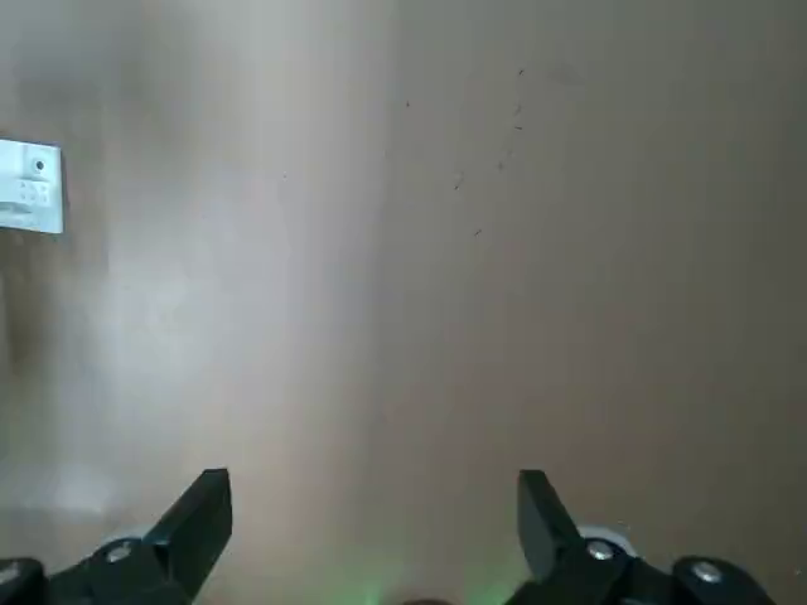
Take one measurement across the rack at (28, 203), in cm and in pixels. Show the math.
Physical span: about 9.6 cm
Opposite edges: (32, 143), (32, 231)
Span in pixels = 231 - 143 = 88 px
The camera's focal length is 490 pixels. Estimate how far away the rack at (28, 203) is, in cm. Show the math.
Depth = focal length * physical span / span in pixels = 490 * 9.6 / 88 = 53.5 cm
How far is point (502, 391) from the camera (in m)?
0.586
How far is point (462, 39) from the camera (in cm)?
50.7
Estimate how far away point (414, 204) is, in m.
0.545
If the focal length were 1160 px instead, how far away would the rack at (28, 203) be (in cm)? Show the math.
Depth = focal length * physical span / span in pixels = 1160 * 9.6 / 88 = 126.5 cm
